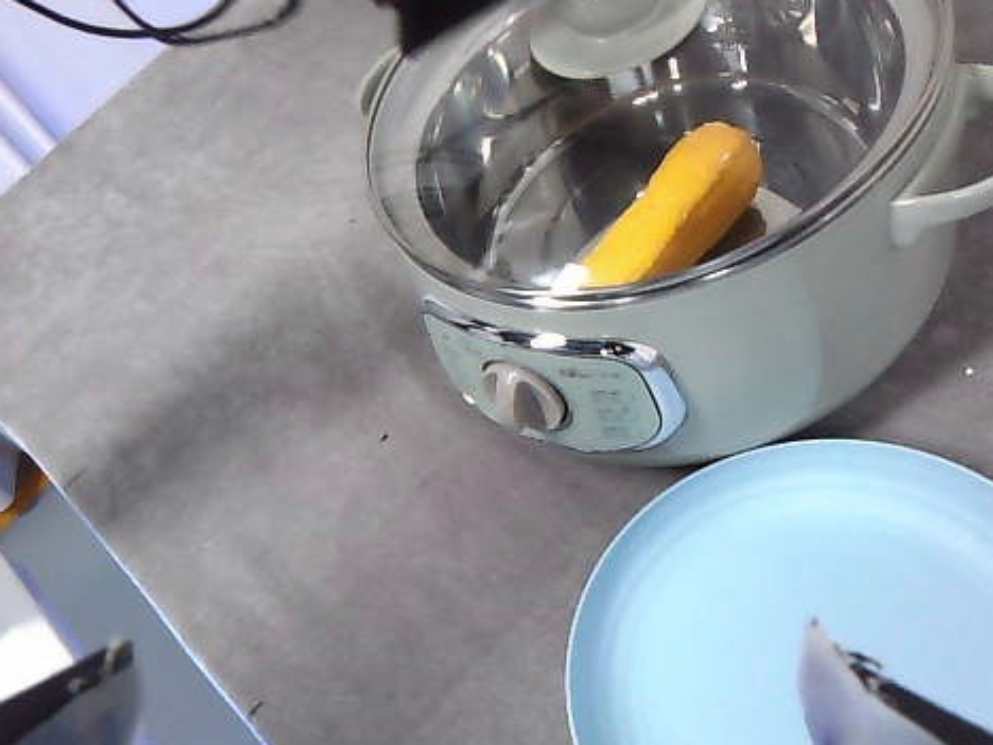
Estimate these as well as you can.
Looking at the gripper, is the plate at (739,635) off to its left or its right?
Right
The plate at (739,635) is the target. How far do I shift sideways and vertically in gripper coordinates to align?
Right: 11.0 centimetres, down: 13.4 centimetres
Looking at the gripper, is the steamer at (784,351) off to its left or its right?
Right
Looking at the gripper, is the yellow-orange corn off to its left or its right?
Right
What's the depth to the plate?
About 40.4 centimetres
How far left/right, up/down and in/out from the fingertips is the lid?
Right: 0.4 centimetres, up: 5.7 centimetres, forward: 38.6 centimetres
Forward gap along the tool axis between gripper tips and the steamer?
About 24.8 centimetres
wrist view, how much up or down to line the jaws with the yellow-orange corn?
Up: 3.6 centimetres
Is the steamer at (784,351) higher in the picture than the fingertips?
Yes
